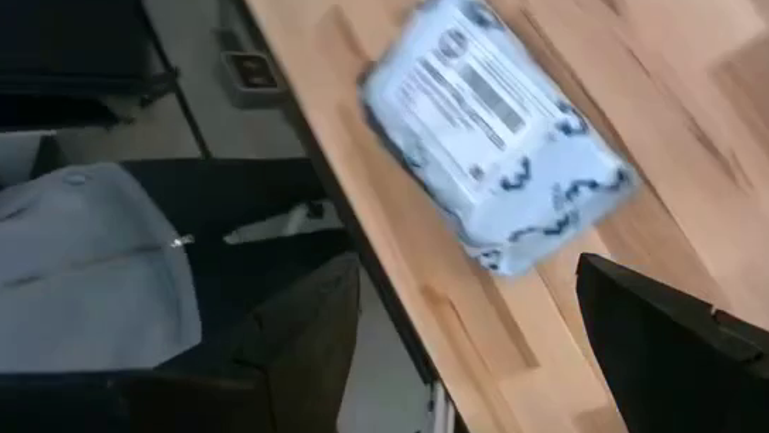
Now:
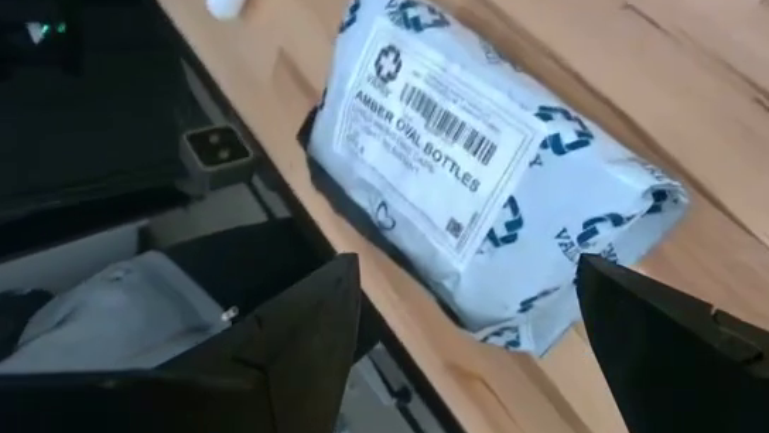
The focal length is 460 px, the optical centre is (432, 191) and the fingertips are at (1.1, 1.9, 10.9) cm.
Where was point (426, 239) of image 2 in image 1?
[450, 178]
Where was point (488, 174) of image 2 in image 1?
[514, 139]
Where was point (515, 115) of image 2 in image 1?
[542, 103]
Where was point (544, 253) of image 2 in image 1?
[540, 200]
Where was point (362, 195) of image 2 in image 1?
[400, 137]
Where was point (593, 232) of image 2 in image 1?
[575, 190]
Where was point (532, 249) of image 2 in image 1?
[531, 196]
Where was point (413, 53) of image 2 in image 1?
[476, 41]
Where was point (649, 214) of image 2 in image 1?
[612, 188]
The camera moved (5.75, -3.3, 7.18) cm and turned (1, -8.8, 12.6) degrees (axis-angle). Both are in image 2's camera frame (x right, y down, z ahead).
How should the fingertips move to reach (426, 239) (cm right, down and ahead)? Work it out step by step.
Same point in image 1: (450, 178)
Lens distortion: small
With the camera's turn undone = (450, 178) rotated by (-1, 8.8, -12.6) degrees = (519, 174)
Disparity in x = 519 - 426 = 93 px
Pixels from centre = 519 - 432 = 87 px
Depth = (focal length * move right - pixels from centre * move ahead) / disparity = (460 * 5.75 - 87 * 7.18) / 93 = (2645 - 624.66) / 93 = 2020.34 / 93 = 21.7 cm
Right of the camera = (x - centre x) * depth / focal length = (426 - 432) * 21.7 / 460 = -0.3 cm
Down from the camera = (y - centre y) * depth / focal length = (239 - 191) * 21.7 / 460 = 2.3 cm
From the fingertips = (right, down, depth) - fingertips = (-0.3, 2.3, 21.7) - (1.1, 1.9, 10.9) = (-1.4, 0.4, 10.8) cm
Between the fingers? no
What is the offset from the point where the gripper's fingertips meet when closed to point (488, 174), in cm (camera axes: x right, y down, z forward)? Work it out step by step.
Same point in image 1: (514, 139)
Lens distortion: small
With the camera's turn undone = (514, 139) rotated by (-1, 8.8, -12.6) degrees = (576, 120)
Disparity in x = 576 - 488 = 88 px
Pixels from centre = 576 - 432 = 144 px
Depth = (focal length * move right - pixels from centre * move ahead) / disparity = (460 * 5.75 - 144 * 7.18) / 88 = (2645 - 1033.92) / 88 = 1611.08 / 88 = 18.3 cm
Right of the camera = (x - centre x) * depth / focal length = (488 - 432) * 18.3 / 460 = 2.2 cm
Down from the camera = (y - centre y) * depth / focal length = (174 - 191) * 18.3 / 460 = -0.7 cm
From the fingertips = (right, down, depth) - fingertips = (2.2, -0.7, 18.3) - (1.1, 1.9, 10.9) = (1.1, -2.6, 7.4) cm
Between the fingers? no
